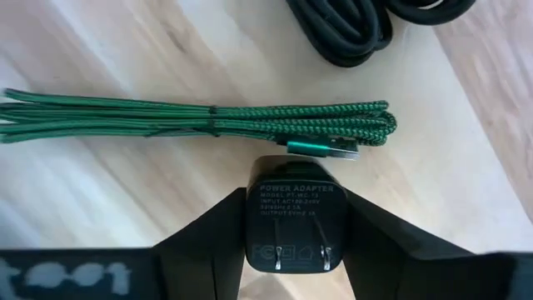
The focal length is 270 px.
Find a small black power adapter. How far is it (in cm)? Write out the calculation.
Position in the image: (293, 209)
Edges: (246, 215), (347, 215)
Size in pixels = 347 − 246 = 101 px
Real size ≈ 3.2 cm
Distance = focal length × real size ÷ size in pixels = 270 × 3.2 ÷ 101 = 8.6 cm
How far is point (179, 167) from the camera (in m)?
0.134
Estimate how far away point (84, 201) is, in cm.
13.8
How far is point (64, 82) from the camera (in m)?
0.123
